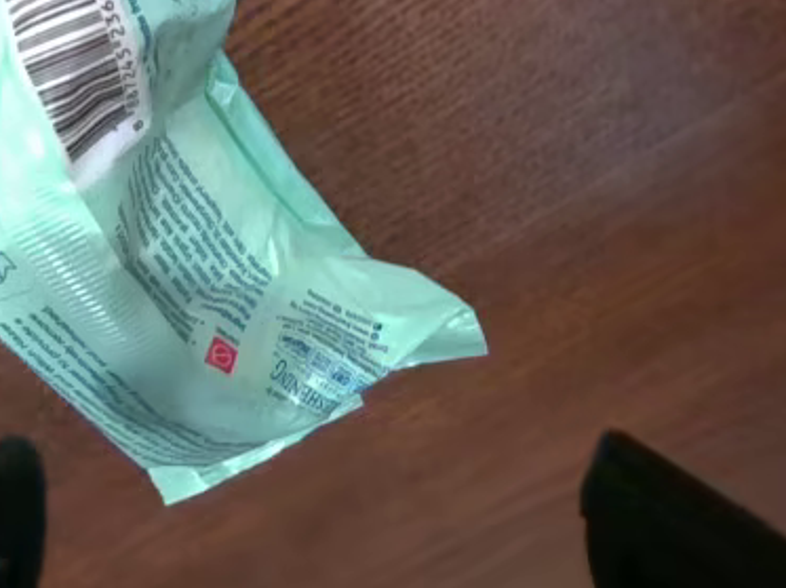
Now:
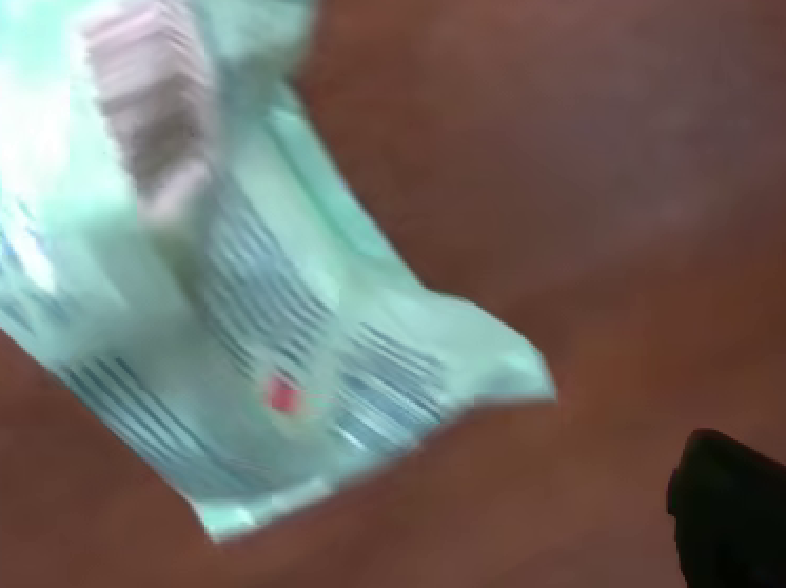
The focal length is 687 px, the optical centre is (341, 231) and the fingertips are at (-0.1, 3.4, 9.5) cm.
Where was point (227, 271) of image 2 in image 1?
[166, 235]
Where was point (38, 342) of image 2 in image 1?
out of view
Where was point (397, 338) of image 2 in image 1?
[338, 303]
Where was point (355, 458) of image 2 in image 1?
[299, 419]
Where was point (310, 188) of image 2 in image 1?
[250, 156]
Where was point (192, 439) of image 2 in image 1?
[138, 401]
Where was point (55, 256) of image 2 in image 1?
out of view
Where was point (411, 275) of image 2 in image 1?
[355, 244]
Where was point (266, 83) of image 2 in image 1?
[197, 50]
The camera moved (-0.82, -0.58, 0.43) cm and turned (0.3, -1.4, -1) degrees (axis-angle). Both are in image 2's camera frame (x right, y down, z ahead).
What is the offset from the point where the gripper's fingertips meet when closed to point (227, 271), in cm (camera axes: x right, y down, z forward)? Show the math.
In image 1: (166, 235)
Lens distortion: small
With the camera's turn undone = (166, 235) rotated by (-0.3, 1.4, 1) degrees = (184, 236)
Shift in x = 184 − 227 = -43 px
Pixels from centre = 184 − 341 = -157 px
Depth = (focal length × move right − pixels from centre × move ahead) / shift = (687 × (-0.82) − (-157) × 0.43) / (-43) = (-563.34 − (-67.51)) / (-43) = -495.83 / (-43) = 11.5 cm
Right of the camera = (x − centre x) × depth / focal length = (227 − 341) × 11.5 / 687 = -1.9 cm
Down from the camera = (y − centre y) × depth / focal length = (271 − 231) × 11.5 / 687 = 0.7 cm
Offset = (right, down, depth) − fingertips = (-1.9, 0.7, 11.5) − (-0.1, 3.4, 9.5) = (-1.8, -2.7, 2.0) cm
Between the fingers? no
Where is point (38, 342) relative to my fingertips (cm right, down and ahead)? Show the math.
In image 1: out of view, so can't triangulate
Estimated depth ≈ 9.4 cm
Right of the camera = (x − centre x) × depth / focal length = (38 − 341) × 9.4 / 687 = -4.1 cm
Down from the camera = (y − centre y) × depth / focal length = (342 − 231) × 9.4 / 687 = 1.5 cm
Offset = (right, down, depth) − fingertips = (-4.1, 1.5, 9.4) − (-0.1, 3.4, 9.5) = (-4.0, -1.9, -0.1) cm
Between the fingers? maybe
